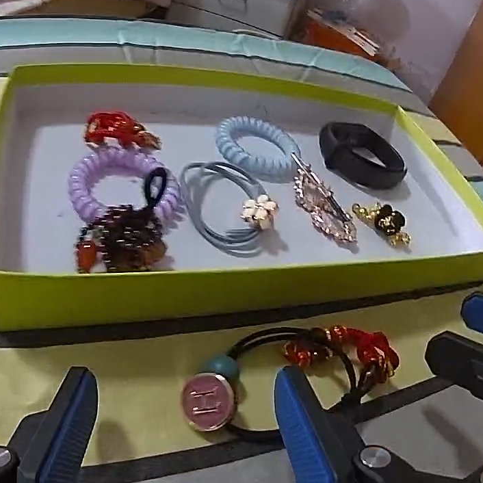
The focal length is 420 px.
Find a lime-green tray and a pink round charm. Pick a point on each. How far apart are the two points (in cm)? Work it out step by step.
Lime-green tray: pixel (20, 299), depth ≈ 12.8 cm
Pink round charm: pixel (206, 394), depth ≈ 13.6 cm
Gap across the image ≈ 6.8 cm
Depth gap = 13.6 - 12.8 = 0.8 cm
Total distance = √(gap across the image² + depth gap²) = √(6.8² + 0.8²) = 6.8 cm
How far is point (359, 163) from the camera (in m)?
0.24
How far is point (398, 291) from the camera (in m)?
0.20
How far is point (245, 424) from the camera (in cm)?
14.2
